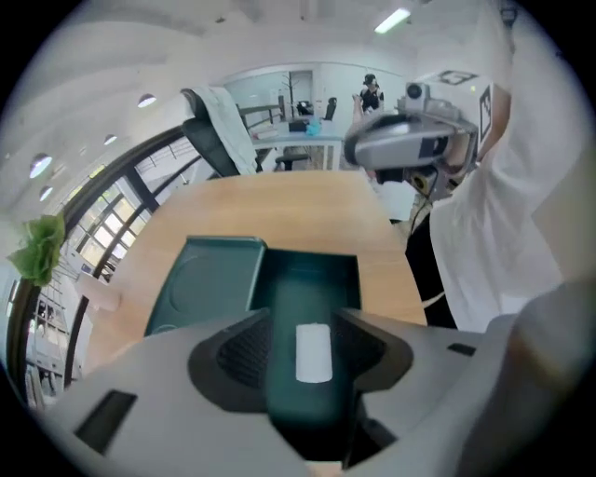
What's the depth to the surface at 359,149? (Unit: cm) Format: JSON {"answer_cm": 10}
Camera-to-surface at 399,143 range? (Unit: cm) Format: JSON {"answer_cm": 9}
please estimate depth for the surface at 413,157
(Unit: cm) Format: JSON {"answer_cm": 10}
